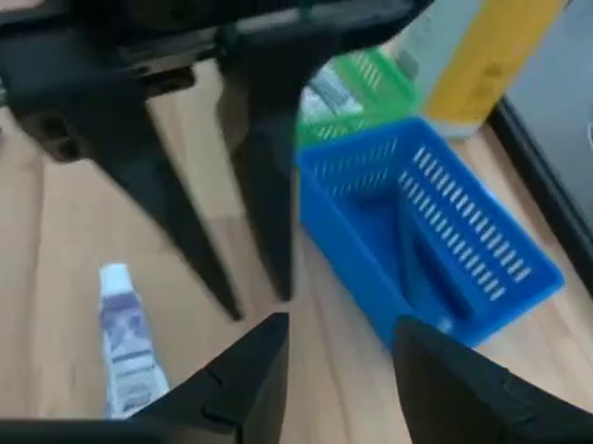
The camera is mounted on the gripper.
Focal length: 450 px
Camera view: the blue basket @ column 387, row 176 left or right of the gripper?
A. right B. left

A

What is the projected distance from the fingertips to the blue basket @ column 387, row 176 along the approach direction?
A. 0.250 meters B. 0.158 meters C. 0.396 meters

A

